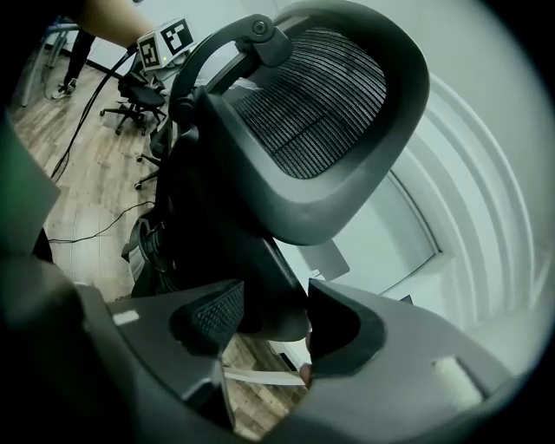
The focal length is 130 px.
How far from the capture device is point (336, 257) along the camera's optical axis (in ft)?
2.67

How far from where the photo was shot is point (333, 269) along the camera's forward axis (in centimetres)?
80.8

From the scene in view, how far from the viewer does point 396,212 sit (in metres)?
0.86

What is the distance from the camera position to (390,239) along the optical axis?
86.8 cm

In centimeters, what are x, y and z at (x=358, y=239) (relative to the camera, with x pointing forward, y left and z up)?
(97.9, -66.4, -16.8)

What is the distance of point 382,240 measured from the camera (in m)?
0.90

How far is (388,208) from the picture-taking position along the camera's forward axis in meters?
0.89

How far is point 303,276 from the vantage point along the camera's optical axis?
2.643 ft

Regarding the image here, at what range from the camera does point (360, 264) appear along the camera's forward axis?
954 mm

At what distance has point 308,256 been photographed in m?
0.88
